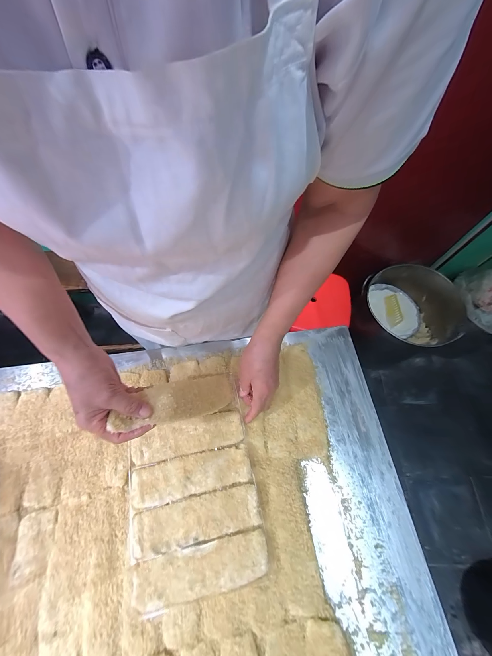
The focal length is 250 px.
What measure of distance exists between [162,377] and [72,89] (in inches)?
16.76

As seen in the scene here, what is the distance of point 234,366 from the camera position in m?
0.503

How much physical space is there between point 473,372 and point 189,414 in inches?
68.95

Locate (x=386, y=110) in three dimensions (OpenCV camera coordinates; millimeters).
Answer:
(109, -168, 190)

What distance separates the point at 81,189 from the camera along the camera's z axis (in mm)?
155

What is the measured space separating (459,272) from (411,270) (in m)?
0.280

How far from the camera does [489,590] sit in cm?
95.0

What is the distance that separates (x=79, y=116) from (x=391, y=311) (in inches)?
51.73

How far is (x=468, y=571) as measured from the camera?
100.5 centimetres

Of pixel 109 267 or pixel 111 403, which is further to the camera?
pixel 111 403

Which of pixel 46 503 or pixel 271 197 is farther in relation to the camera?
pixel 46 503

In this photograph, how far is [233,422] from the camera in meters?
0.439

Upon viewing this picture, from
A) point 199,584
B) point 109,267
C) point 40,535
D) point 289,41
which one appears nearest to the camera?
point 289,41

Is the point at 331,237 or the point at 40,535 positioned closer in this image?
the point at 331,237

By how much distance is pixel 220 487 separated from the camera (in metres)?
0.403

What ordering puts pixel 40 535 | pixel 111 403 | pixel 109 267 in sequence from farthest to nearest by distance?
pixel 40 535 → pixel 111 403 → pixel 109 267

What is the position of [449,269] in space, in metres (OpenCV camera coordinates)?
(1.007, -0.290, 1.224)

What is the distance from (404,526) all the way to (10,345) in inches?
78.01

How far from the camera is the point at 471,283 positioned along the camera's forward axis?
1.148 meters

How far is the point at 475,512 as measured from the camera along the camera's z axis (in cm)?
103.8

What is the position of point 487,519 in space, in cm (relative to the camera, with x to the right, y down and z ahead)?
(106.8, 84.9, 109.2)

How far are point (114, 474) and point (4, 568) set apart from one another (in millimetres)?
189

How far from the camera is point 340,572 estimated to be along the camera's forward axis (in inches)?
14.82
